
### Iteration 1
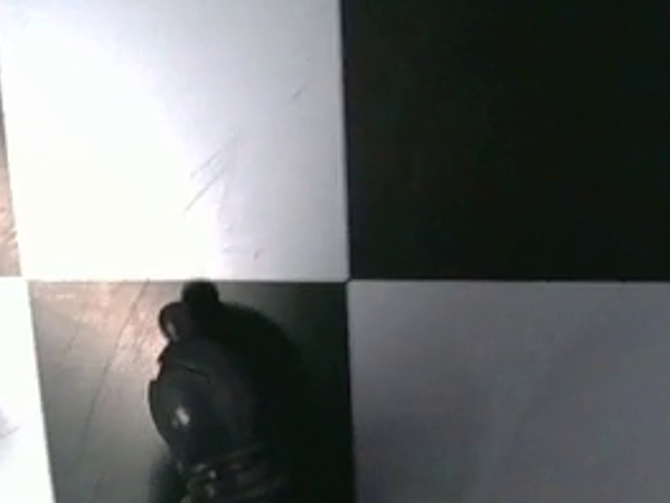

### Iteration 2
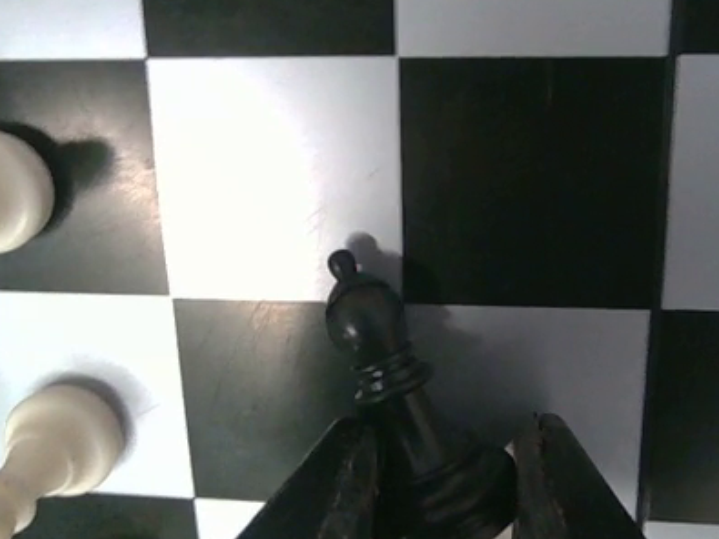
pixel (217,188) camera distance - 3.7 inches.
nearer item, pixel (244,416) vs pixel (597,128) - Pixel (597,128).
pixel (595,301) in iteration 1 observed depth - 3.4 inches.
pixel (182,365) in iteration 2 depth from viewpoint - 4.1 inches.
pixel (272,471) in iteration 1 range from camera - 3.6 inches.
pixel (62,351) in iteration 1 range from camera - 3.8 inches.
